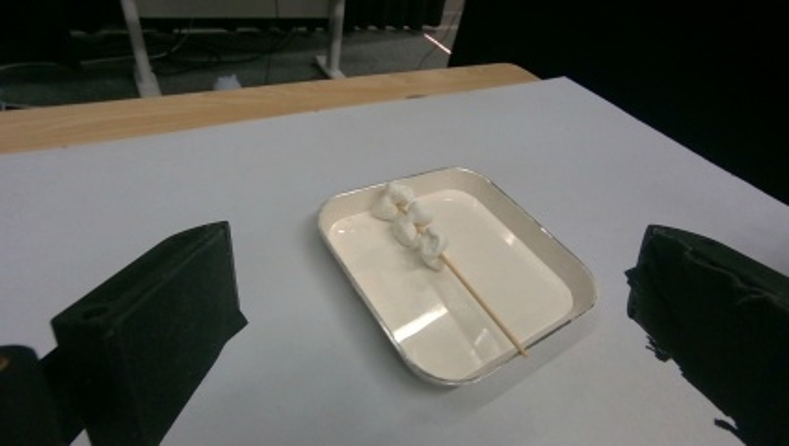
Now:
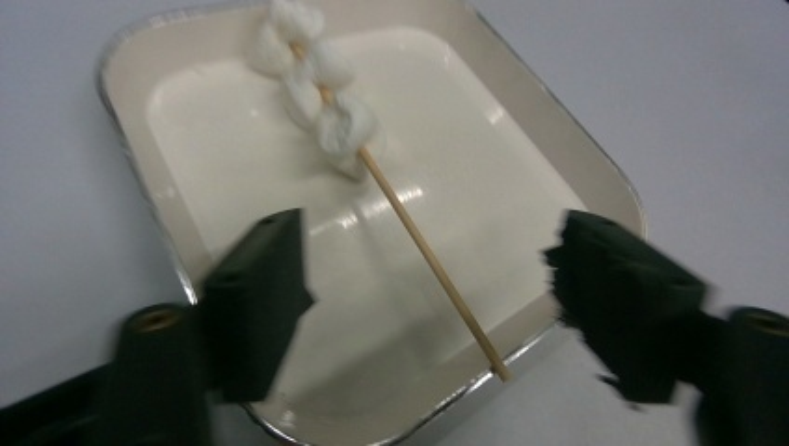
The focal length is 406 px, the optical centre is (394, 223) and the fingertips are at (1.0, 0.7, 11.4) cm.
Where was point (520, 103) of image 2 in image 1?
[520, 228]
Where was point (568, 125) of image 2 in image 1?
[548, 239]
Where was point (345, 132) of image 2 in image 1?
[435, 245]
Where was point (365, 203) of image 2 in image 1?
[443, 282]
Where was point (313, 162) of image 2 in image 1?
[414, 262]
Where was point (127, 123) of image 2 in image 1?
[332, 243]
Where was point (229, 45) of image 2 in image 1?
[363, 205]
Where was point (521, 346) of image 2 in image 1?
[535, 344]
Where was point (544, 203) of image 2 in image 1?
[541, 282]
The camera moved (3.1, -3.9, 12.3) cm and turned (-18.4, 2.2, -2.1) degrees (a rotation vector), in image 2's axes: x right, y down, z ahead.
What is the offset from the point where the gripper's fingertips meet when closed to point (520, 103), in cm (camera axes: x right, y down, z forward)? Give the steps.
Match in image 1: (520, 228)
Lens distortion: small
Corrected for the turn = (520, 228) rotated by (18.4, -2.2, 2.1) degrees = (511, 99)
Parallax in x = 511 − 520 = -9 px, too small to triangulate
Estimated depth ≈ 17.2 cm
Right of the camera = (x − centre x) × depth ÷ focal length = (520 − 394) × 17.2 ÷ 406 = 5.3 cm
Down from the camera = (y − centre y) × depth ÷ focal length = (103 − 223) × 17.2 ÷ 406 = -5.1 cm
Offset = (right, down, depth) − fingertips = (5.3, -5.1, 17.2) − (1.0, 0.7, 11.4) = (4.3, -5.8, 5.8) cm
Is that point where the fingertips would close? no
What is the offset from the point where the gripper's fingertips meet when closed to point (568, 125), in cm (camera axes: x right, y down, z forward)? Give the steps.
Match in image 1: (548, 239)
Lens distortion: small
Corrected for the turn = (548, 239) rotated by (18.4, -2.2, 2.1) degrees = (537, 112)
Parallax in x = 537 − 568 = -31 px
Pixels from centre = 537 − 394 = 143 px
Depth = (focal length × move right − pixels from centre × move ahead) ÷ parallax = (406 × 3.1 − 143 × 12.3) ÷ (-31) = (1258.6 − 1758.9) ÷ (-31) = -500.3 ÷ (-31) = 16.1 cm
Right of the camera = (x − centre x) × depth ÷ focal length = (568 − 394) × 16.1 ÷ 406 = 6.9 cm
Down from the camera = (y − centre y) × depth ÷ focal length = (125 − 223) × 16.1 ÷ 406 = -3.9 cm
Offset = (right, down, depth) − fingertips = (6.9, -3.9, 16.1) − (1.0, 0.7, 11.4) = (5.9, -4.6, 4.7) cm
Is that point where the fingertips would close? no
